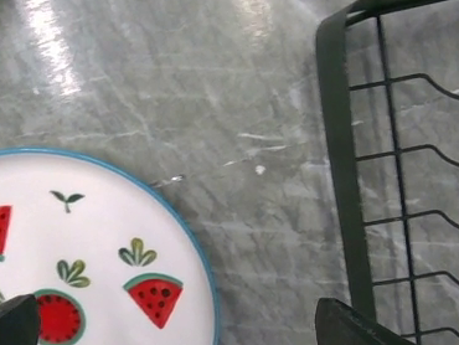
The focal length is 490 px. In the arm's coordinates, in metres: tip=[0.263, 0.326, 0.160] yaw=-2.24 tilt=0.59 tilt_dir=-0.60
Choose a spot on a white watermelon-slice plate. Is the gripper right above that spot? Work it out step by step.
White watermelon-slice plate: pixel (49, 303)
Spot straight below the gripper: (196, 208)
Error right in the image ≈ -0.092 m
Error up in the image ≈ -0.060 m
Image right, in the arm's axes = (cos(yaw), sin(yaw)) = (cos(-2.24), sin(-2.24)) = (-0.620, -0.784)
Image up, in the arm's axes = (-sin(yaw), cos(yaw)) = (0.784, -0.620)
Move = error right × image right + error up × image up = -0.092 × (-0.620, -0.784) + (-0.060) × (0.784, -0.620) = (0.010, 0.109) m
Target = tip + move = (0.263, 0.326) + (0.010, 0.109) = (0.273, 0.435) m
Distance to move = √(0.010² + 0.109²) = 0.109 m
Lined up (within 0.02 m)? 0.109 ≥ 0.02, so no
